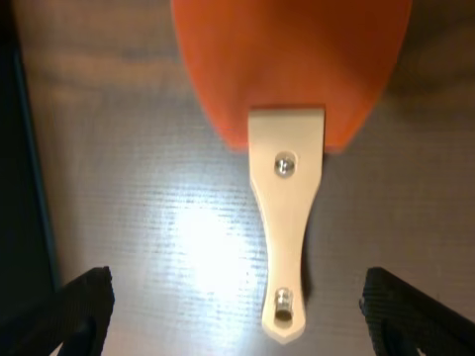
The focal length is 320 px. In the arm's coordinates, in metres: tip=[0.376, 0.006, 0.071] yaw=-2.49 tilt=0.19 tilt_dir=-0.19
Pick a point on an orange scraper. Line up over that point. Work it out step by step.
Orange scraper: at (290, 59)
Going straight down, the gripper lands at: (255, 197)
Gap right in the image ≈ 0.015 m
Gap up in the image ≈ 0.069 m
Image right, in the arm's axes = (cos(yaw), sin(yaw)) = (cos(-2.49), sin(-2.49)) = (-0.795, -0.606)
Image up, in the arm's axes = (-sin(yaw), cos(yaw)) = (0.606, -0.795)
Move = gap right × image right + gap up × image up = 0.015 × (-0.795, -0.606) + 0.069 × (0.606, -0.795) = (0.030, -0.064) m
New position = tip + move = (0.376, 0.006) + (0.030, -0.064) = (0.406, -0.058) m
Length of the move = √(0.030² + (-0.064)²) = 0.071 m
Lined up before moving (within 0.02 m)? 0.071 ≥ 0.02, so no
